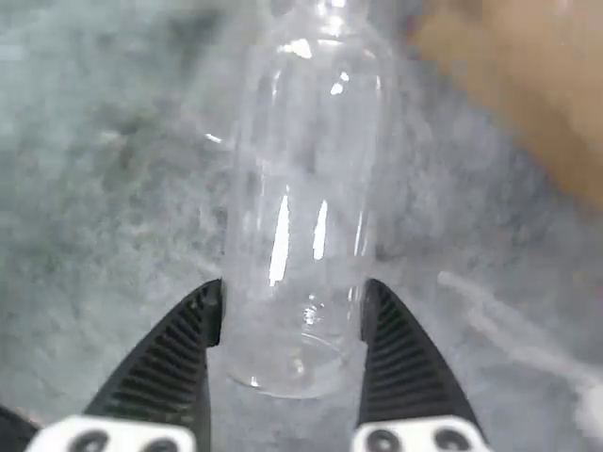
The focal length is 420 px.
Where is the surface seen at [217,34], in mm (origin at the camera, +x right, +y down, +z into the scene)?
(-35, -74, 163)

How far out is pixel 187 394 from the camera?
8.7 cm

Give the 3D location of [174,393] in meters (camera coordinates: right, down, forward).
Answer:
(-0.027, 0.034, 0.087)

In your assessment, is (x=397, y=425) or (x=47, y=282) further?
(x=47, y=282)

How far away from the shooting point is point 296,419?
203 millimetres

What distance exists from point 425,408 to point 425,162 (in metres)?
0.112

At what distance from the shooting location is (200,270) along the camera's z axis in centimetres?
18.6

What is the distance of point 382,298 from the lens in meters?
0.125

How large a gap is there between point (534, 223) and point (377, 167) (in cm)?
7.1

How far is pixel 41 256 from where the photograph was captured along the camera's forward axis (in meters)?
0.186

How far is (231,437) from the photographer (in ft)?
0.680

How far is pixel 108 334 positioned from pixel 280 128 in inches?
4.89

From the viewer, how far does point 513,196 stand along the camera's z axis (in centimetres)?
17.8

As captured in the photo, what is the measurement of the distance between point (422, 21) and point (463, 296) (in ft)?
0.376

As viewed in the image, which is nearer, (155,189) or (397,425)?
(397,425)

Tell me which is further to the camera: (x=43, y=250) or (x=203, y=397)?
(x=43, y=250)

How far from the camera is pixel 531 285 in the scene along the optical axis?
0.610ft

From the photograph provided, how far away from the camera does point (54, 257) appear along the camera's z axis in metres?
0.186

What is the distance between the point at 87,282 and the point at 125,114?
0.251 ft

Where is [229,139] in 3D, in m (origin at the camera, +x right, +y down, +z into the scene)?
(-0.033, -0.035, 0.173)
